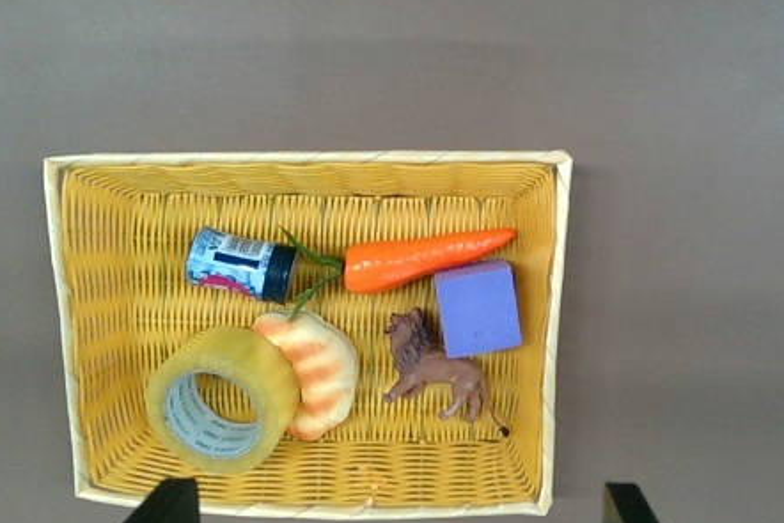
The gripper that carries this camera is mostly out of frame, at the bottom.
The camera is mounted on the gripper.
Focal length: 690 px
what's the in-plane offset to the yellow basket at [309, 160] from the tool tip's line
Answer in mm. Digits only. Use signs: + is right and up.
[-91, +85]
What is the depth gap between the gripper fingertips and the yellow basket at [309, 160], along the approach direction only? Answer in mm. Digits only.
353
